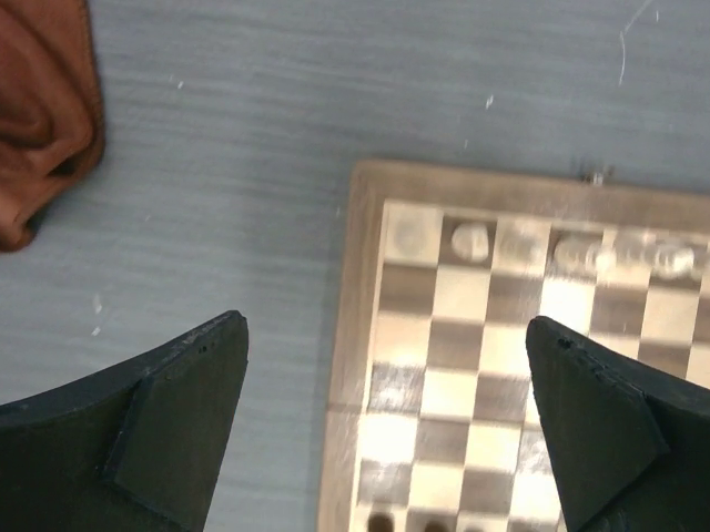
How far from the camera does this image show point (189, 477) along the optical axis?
10.9cm

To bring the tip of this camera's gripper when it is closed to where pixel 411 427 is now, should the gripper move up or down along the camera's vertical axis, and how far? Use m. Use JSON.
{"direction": "down", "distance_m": 0.076}

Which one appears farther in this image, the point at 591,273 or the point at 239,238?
the point at 239,238

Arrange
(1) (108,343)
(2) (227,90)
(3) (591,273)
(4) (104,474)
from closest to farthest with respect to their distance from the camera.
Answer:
(4) (104,474) → (3) (591,273) → (2) (227,90) → (1) (108,343)

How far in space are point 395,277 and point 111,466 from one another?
204 millimetres

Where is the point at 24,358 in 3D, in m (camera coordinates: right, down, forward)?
(-0.210, 0.059, 0.322)

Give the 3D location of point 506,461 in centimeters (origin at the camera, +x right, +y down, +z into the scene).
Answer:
(9.0, 11.7, 27.7)

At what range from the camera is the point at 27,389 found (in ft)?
1.061

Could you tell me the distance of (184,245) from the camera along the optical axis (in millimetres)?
306

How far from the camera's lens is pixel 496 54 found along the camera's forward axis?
280mm

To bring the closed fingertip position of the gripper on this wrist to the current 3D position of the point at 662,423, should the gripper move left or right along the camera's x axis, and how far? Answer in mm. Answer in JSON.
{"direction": "right", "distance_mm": 37}

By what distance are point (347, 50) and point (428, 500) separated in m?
0.274

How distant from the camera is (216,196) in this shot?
302 mm

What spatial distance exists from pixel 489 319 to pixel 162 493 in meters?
0.209

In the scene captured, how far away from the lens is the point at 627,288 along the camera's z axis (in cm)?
26.3

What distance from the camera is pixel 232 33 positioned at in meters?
0.291

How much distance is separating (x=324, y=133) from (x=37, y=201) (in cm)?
16.5

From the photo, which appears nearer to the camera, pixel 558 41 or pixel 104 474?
pixel 104 474

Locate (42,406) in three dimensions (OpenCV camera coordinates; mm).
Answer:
(-49, 22, 80)

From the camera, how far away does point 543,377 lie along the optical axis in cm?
12.7

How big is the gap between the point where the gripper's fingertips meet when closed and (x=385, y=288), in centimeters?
12.5

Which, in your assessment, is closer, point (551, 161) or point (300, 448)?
point (551, 161)

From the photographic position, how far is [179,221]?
1.001ft

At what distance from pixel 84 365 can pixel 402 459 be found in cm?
21.0

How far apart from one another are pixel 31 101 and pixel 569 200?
0.312 metres

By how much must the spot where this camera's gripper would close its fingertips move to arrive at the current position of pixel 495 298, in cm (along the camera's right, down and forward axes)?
(7.1, 0.0, 12.0)

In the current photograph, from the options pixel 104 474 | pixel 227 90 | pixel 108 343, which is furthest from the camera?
pixel 108 343
